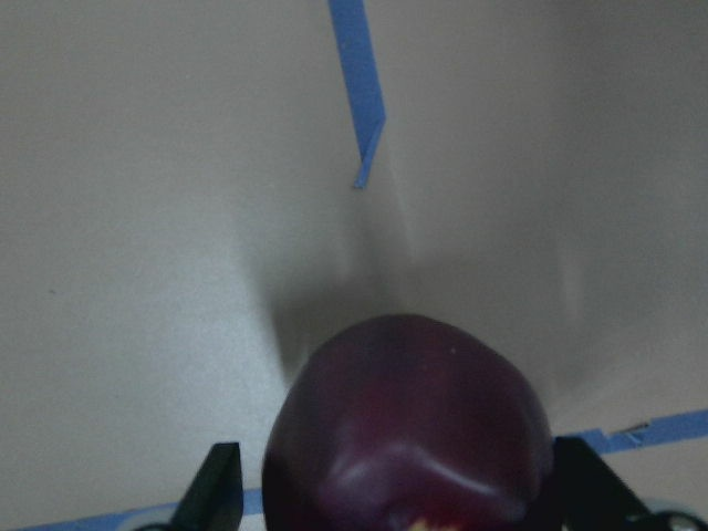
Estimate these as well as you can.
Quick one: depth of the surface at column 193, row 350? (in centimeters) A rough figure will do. approx. 17 centimeters
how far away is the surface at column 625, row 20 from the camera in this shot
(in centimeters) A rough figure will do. approx. 15 centimeters
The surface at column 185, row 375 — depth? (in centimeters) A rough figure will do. approx. 17 centimeters
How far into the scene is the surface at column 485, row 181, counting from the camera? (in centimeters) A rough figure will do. approx. 16 centimeters
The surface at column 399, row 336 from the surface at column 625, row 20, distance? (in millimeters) approx. 111 millimeters
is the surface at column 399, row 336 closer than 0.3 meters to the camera yes
